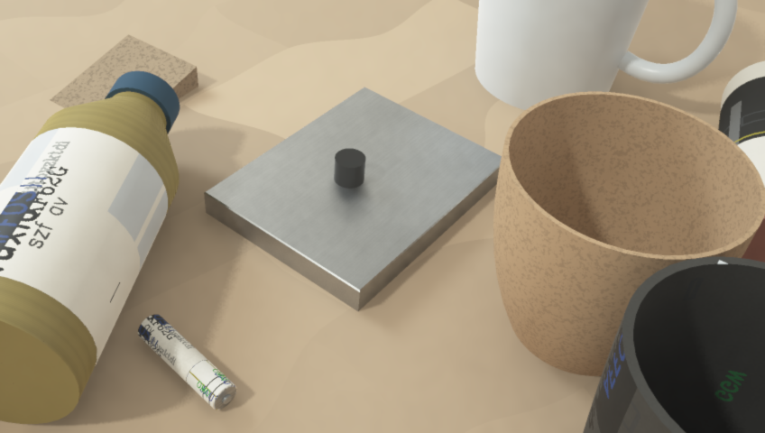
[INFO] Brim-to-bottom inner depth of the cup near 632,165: 3 inches
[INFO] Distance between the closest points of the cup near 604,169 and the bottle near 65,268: 5 inches
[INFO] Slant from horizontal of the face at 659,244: 74 degrees
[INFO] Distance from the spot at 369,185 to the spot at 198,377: 5 inches
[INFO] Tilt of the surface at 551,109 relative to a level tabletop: 89 degrees
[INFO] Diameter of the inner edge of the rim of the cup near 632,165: 3 inches
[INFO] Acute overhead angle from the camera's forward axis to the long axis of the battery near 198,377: 51 degrees
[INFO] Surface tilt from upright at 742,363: 3 degrees
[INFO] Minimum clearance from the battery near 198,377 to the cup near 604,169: 4 inches
